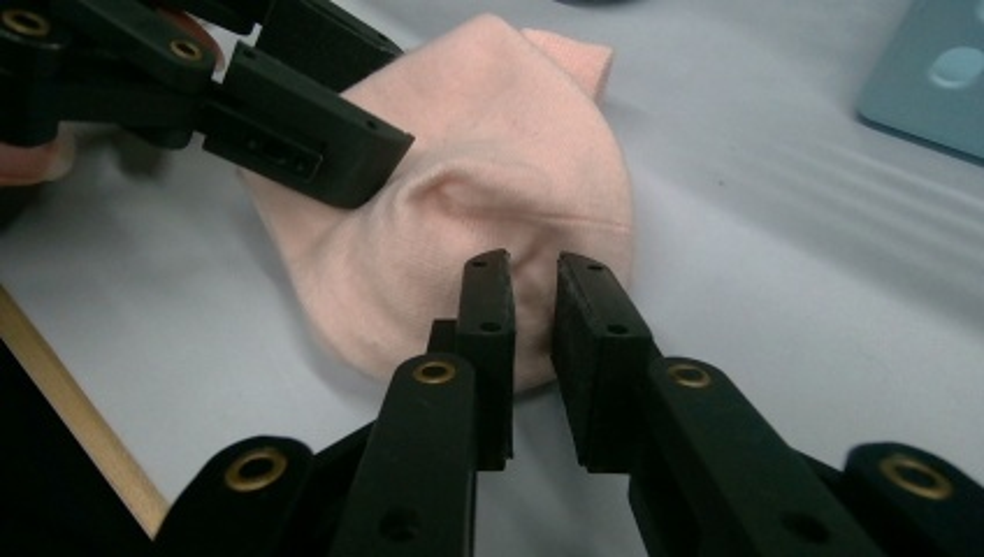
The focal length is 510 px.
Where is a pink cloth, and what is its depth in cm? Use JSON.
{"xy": [511, 179], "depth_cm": 9.4}
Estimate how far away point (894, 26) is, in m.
0.155
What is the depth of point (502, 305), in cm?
7.5
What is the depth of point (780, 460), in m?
0.052
